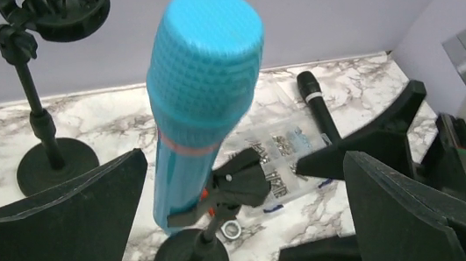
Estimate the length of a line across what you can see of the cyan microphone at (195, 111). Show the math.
Actual size ≈ 3.6 cm
Opposite edges: (150, 102), (238, 121)
Apparent size = sqrt((238 - 150)^2 + (121 - 102)^2) = 90 px
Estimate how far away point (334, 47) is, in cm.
84.9
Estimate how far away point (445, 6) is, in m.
0.836
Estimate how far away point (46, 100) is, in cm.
59.0
